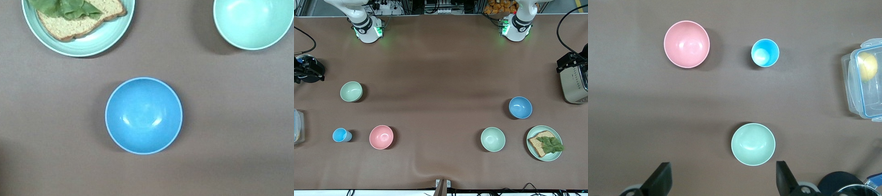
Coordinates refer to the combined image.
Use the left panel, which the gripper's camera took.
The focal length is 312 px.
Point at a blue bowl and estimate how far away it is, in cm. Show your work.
Location: (144, 115)
Endpoints: (105, 115), (182, 115)
Span in pixels = 182 − 105 = 77 px
Physical span ≈ 13.7 cm
Depth = focal length × physical span / span in pixels = 312 × 13.7 / 77 = 55.5 cm
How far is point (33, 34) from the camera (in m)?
0.575
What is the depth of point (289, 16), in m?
0.514
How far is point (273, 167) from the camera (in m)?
0.606
